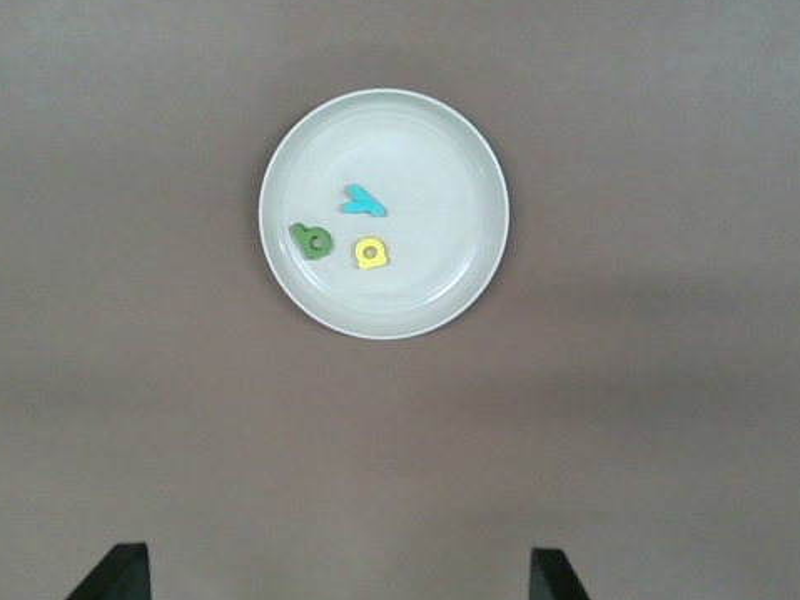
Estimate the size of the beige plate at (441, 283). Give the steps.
Physical size ~ 19.8 cm
Opposite edges: (260, 203), (508, 225)
Size in the image = sqrt((508 - 260)**2 + (225 - 203)**2) = 249 px
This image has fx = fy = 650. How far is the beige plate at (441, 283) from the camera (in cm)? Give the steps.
Depth = focal length * physical size / size in the image = 650 * 19.8 / 249 = 51.7 cm
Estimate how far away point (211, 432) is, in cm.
59.2
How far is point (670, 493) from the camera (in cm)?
61.4
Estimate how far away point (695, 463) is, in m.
0.605
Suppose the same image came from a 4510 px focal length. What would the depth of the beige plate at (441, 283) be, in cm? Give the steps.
Depth = focal length * physical size / size in the image = 4510 * 19.8 / 249 = 358.6 cm
